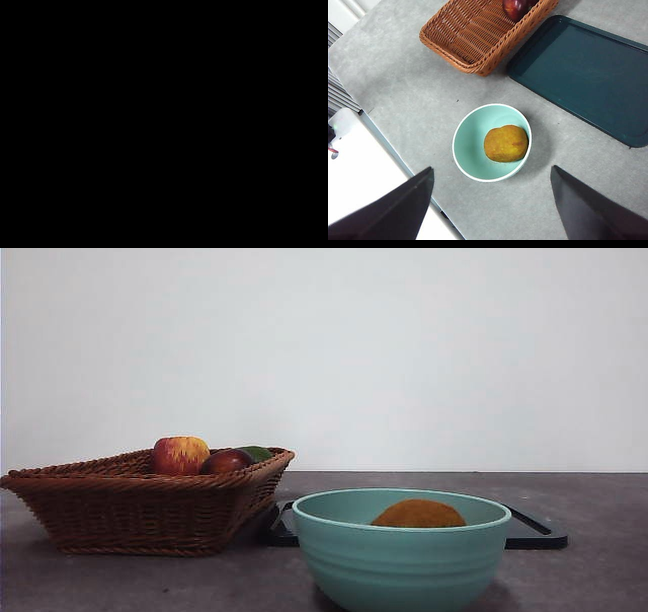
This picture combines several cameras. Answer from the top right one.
> How far off are the gripper fingertips from the bowl @ (x=465, y=145), in cm? Return JSON.
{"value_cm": 23.8}
> The golden fruit @ (x=506, y=143), left or right of the fingertips, and how much, in cm? Return JSON. Positive means right.
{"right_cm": 2.0}
> Along the direction of approach, how far does the golden fruit @ (x=506, y=143) lie ahead of the tips, in cm? Return JSON.
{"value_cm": 18.2}
